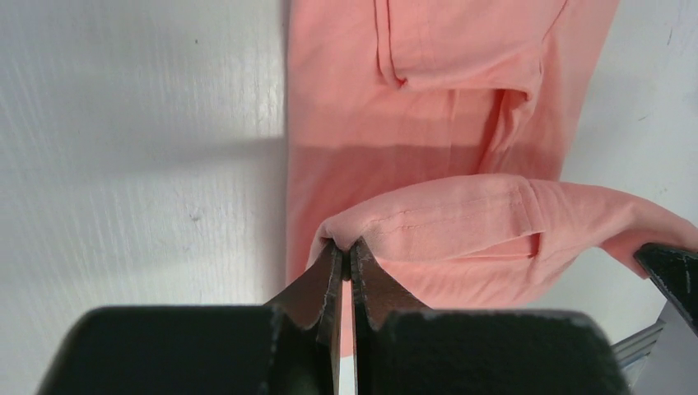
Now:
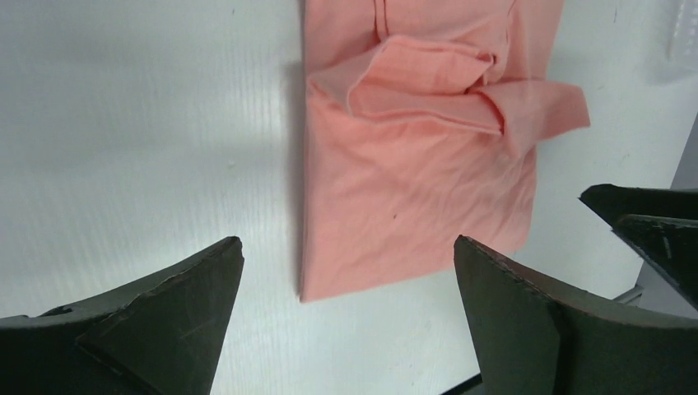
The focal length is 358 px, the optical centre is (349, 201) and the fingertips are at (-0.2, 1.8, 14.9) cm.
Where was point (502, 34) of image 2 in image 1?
[534, 65]
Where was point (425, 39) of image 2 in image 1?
[440, 78]
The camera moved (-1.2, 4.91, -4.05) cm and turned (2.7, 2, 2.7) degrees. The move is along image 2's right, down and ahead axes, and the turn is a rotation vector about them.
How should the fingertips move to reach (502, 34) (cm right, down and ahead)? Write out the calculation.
Same point in image 1: (534, 65)
Lens distortion: small
With the camera's turn undone = (534, 65) rotated by (-2.7, -2, -2.7) degrees = (510, 78)
Disparity in y = 78 - 34 = 44 px
Pixels from centre = 78 - 201 = -123 px
Depth = (focal length * move down - pixels from centre * move ahead) / disparity = (358 * 4.91 - (-123) * (-4.05)) / 44 = (1757.78 - 498.15) / 44 = 1259.63 / 44 = 28.6 cm
Right of the camera ≈ 12.5 cm
Down from the camera ≈ -13.6 cm
Offset = (right, down, depth) - fingertips = (12.5, -13.6, 28.6) - (-0.2, 1.8, 14.9) = (12.7, -15.4, 13.7) cm
Is that point where the fingertips would close? no
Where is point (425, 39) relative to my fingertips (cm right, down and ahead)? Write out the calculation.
Same point in image 1: (440, 78)
Lens distortion: small
With the camera's turn undone = (440, 78) rotated by (-2.7, -2, -2.7) degrees = (420, 94)
Disparity in y = 94 - 39 = 55 px
Pixels from centre = 94 - 201 = -107 px
Depth = (focal length * move down - pixels from centre * move ahead) / disparity = (358 * 4.91 - (-107) * (-4.05)) / 55 = (1757.78 - 433.35) / 55 = 1324.43 / 55 = 24.1 cm
Right of the camera ≈ 5.2 cm
Down from the camera ≈ -11.1 cm
Offset = (right, down, depth) - fingertips = (5.2, -11.1, 24.1) - (-0.2, 1.8, 14.9) = (5.4, -12.9, 9.2) cm
Is that point where the fingertips would close? no
